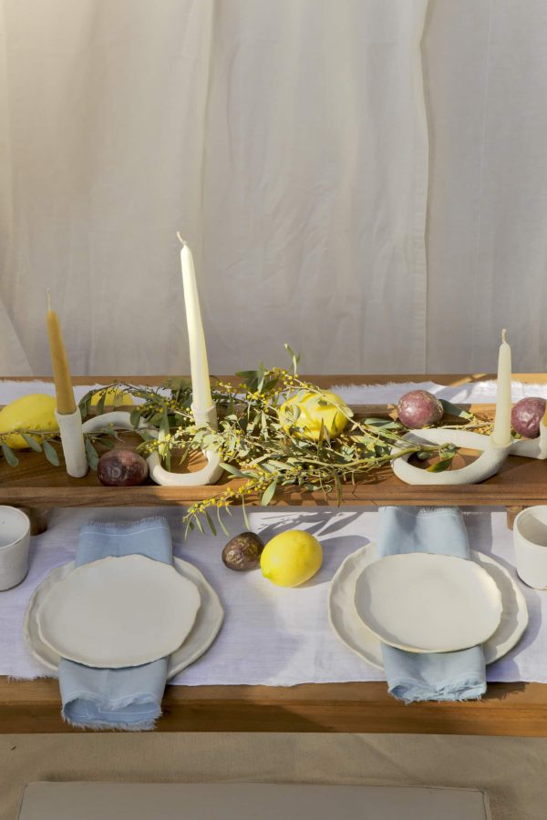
What depth does the camera see the ceramic ring candle holder seen at [154, 458] at? (Unit: meters) Reply in plain English. Seen from the camera, the ceramic ring candle holder seen at [154, 458] lies at a depth of 1.78 m.
From where this photo was taken, how far away is the white ceramic dinner plate seen at [176, 658]? (Unit: meters) Reply in plain English. As far as I can tell, the white ceramic dinner plate seen at [176, 658] is 1.59 m from the camera.
What's the z-distance of the blue linen napkin seen at [129, 682] from the camera? (Unit: meters) Reply in plain English. The camera's distance to the blue linen napkin seen at [129, 682] comes out to 1.55 m.
At what distance from the camera does the yellow lemon seen at [314, 414] appear? (Unit: meters) Reply in plain English. The yellow lemon seen at [314, 414] lies at roughly 1.77 m from the camera.
distance from camera to the scalloped edge plate seen at [372, 644]? (Unit: meters) Reply in plain English. The z-distance from the camera to the scalloped edge plate seen at [372, 644] is 1.61 m.
